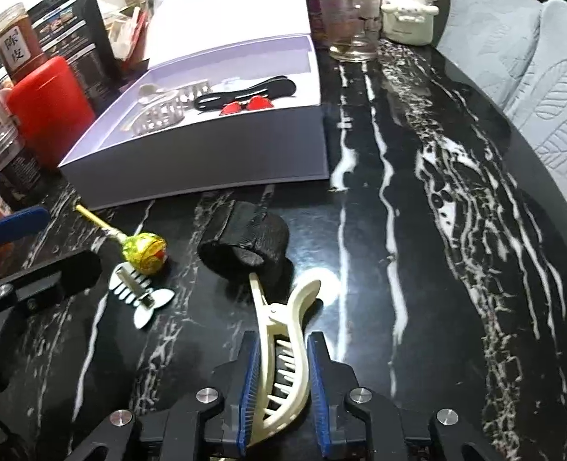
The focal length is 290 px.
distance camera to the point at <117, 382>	12.6 centimeters.
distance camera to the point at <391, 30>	41.2 centimeters.
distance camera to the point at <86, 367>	13.4 centimeters.
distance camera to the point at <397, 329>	12.7 centimeters.
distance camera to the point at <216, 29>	31.2 centimeters.
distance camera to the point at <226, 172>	20.0 centimeters.
